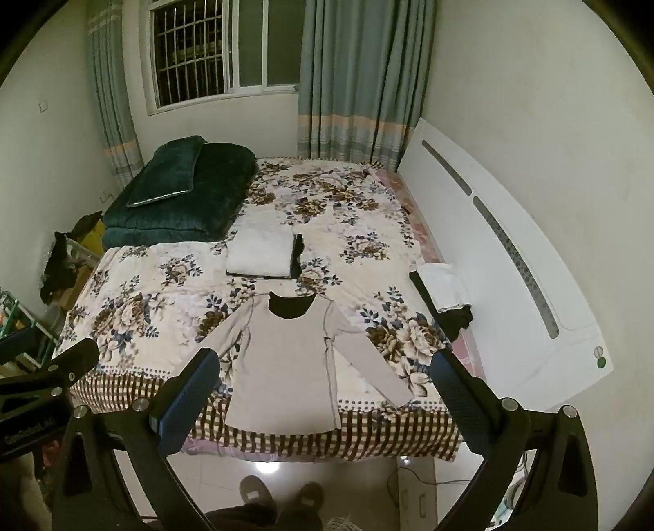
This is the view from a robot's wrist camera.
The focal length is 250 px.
[request] What distance separates point column 120, row 268 from the camera?
[reply] Around 774 mm.
[request] What is the direct line distance between point column 375, row 63 and point column 294, row 382?
[reply] Around 1782 mm.
[request] Say whether point column 294, row 382 sits closer to the lens than point column 375, row 63 does.
[reply] Yes.
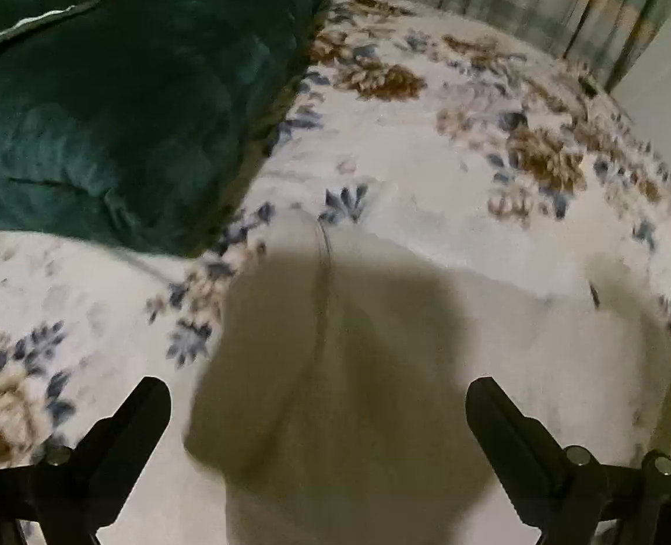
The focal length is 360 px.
[request] What distance separates point column 312, row 166 from the camera?
[reply] Around 356 mm.
[request] What is the direct line distance between point column 414, row 238 and point column 312, row 166?
[reply] Around 126 mm.
[request] Say whether point column 391, row 186 sits closer to the lens than point column 408, row 49 does.
[reply] Yes.
